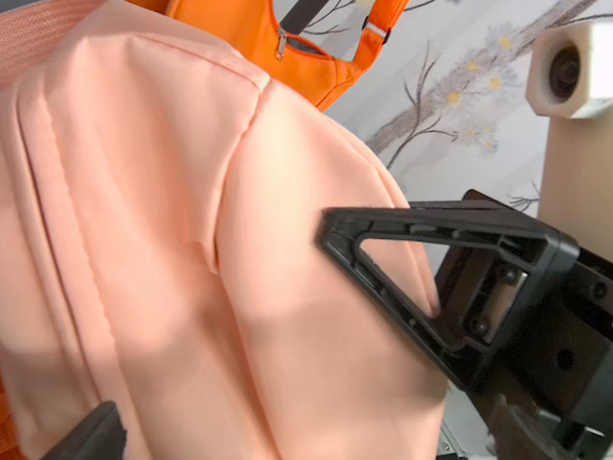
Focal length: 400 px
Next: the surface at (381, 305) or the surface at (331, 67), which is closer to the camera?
surface at (381, 305)

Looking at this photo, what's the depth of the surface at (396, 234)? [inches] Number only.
5.3

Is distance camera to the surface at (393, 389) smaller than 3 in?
No.

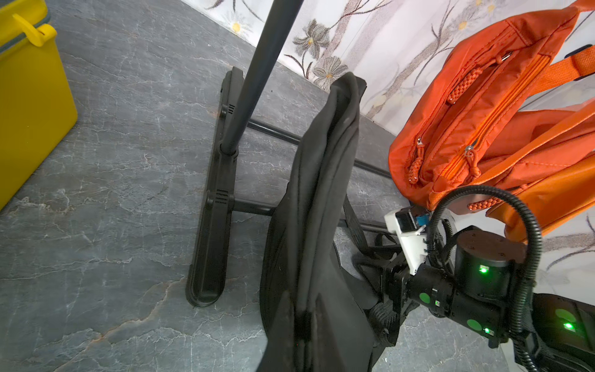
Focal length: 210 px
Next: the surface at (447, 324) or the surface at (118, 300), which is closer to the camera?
surface at (118, 300)

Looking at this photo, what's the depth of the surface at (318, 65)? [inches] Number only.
23.6

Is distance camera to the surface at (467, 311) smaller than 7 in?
No.

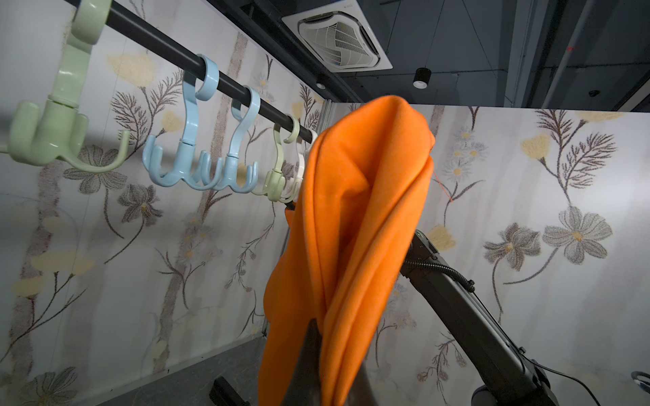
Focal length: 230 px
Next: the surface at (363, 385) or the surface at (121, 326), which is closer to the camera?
surface at (363, 385)

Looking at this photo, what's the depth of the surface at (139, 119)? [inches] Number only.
20.2

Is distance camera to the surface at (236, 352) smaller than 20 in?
No.

